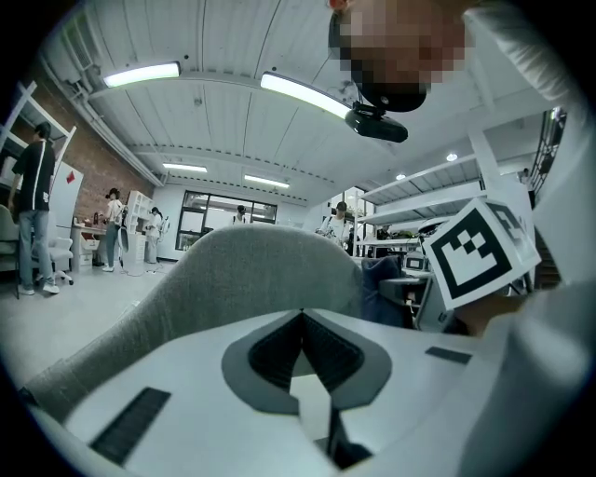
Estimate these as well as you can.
Q1. What's the z-distance of pixel (373, 262) from the camera?
1) 1.2 ft
2) 2.1 ft
3) 3.7 ft
4) 0.7 ft
A1. 4

Q2. What's the depth of pixel (171, 243) in this frame?
1) 20.5 ft
2) 11.6 ft
A2. 2

Q3. Check if pixel (232, 239) is closer to camera than pixel (198, 202).
1) No
2) Yes
A3. 2

